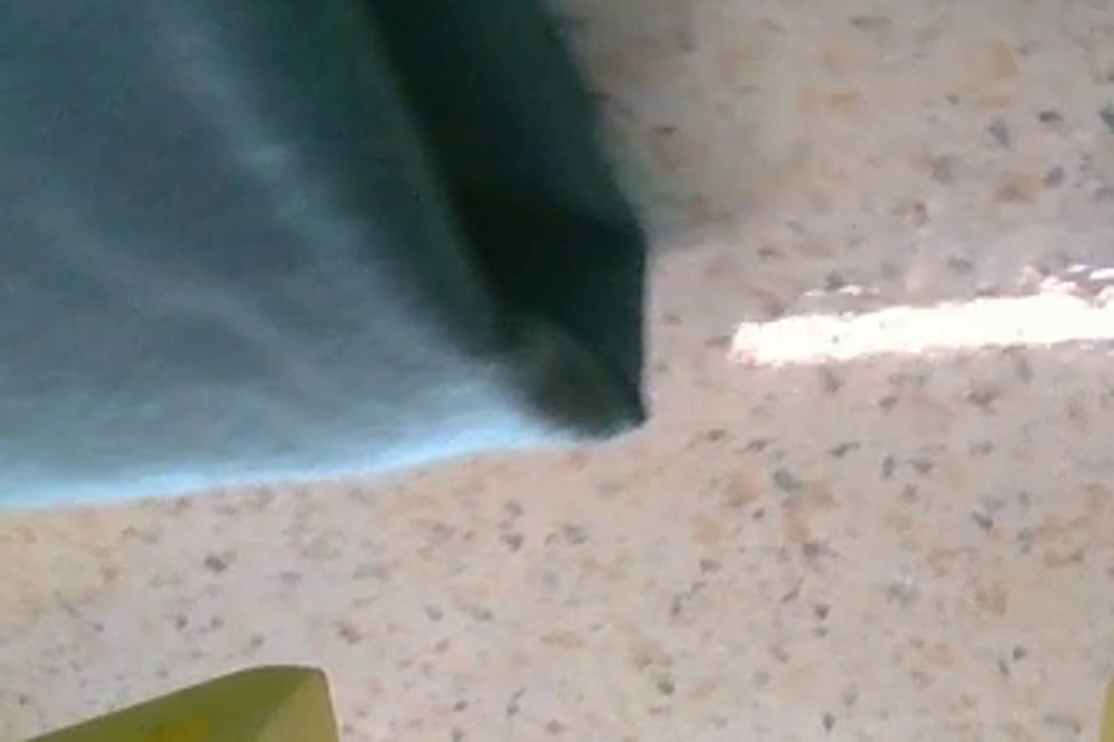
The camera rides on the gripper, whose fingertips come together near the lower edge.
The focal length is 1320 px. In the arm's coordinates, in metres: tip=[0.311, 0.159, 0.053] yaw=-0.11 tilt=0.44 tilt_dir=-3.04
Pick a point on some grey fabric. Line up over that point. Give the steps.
Grey fabric: at (105, 129)
Going straight down, the gripper lands at: (891, 402)
Gap right in the picture ≈ -0.064 m
Gap up in the picture ≈ 0.028 m
Picture right, in the arm's axes = (cos(yaw), sin(yaw)) = (cos(-0.11), sin(-0.11)) = (0.994, -0.110)
Picture up, in the arm's axes = (-sin(yaw), cos(yaw)) = (0.110, 0.994)
Move = gap right × picture right + gap up × picture up = -0.064 × (0.994, -0.110) + 0.028 × (0.110, 0.994) = (-0.061, 0.035) m
New position = tip + move = (0.311, 0.159) + (-0.061, 0.035) = (0.250, 0.194) m
Length of the move = √((-0.061)² + 0.035²) = 0.070 m
Lined up before moving (within 0.02 m)? 0.070 ≥ 0.02, so no
